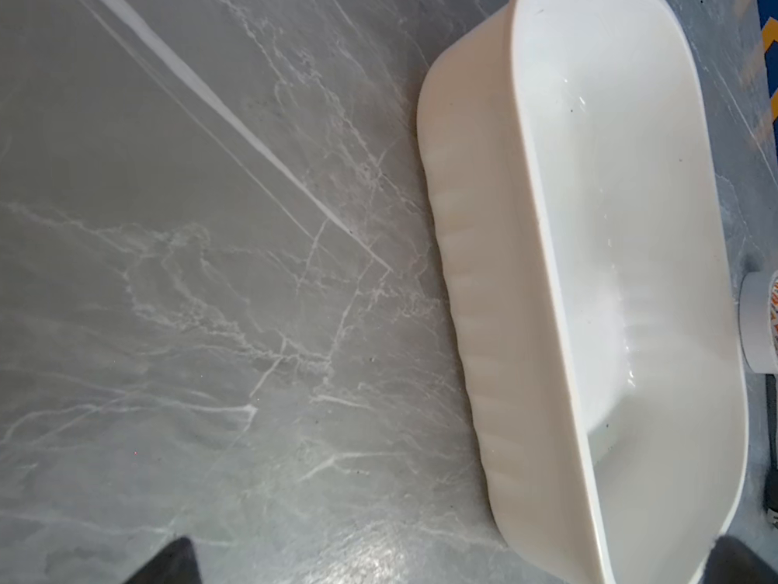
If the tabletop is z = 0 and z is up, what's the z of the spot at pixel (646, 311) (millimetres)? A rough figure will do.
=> 16 mm
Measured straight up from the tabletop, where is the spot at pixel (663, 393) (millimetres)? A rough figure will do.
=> 19 mm
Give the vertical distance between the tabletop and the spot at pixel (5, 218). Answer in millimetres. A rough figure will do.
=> 0 mm
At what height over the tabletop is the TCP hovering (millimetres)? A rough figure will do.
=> 94 mm
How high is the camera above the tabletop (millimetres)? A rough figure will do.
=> 166 mm
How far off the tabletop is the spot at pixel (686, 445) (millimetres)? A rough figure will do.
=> 34 mm
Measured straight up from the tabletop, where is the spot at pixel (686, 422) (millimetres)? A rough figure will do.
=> 32 mm
